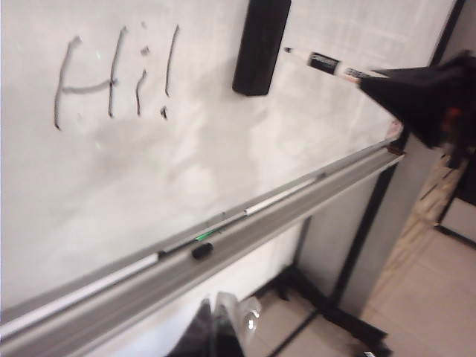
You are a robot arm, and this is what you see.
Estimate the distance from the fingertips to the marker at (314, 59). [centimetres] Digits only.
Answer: 28.2
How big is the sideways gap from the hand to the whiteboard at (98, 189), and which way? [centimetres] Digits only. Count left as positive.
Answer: 15.2
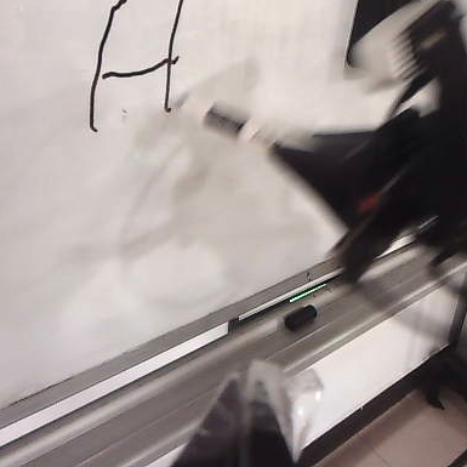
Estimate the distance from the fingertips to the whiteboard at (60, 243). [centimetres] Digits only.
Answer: 30.2
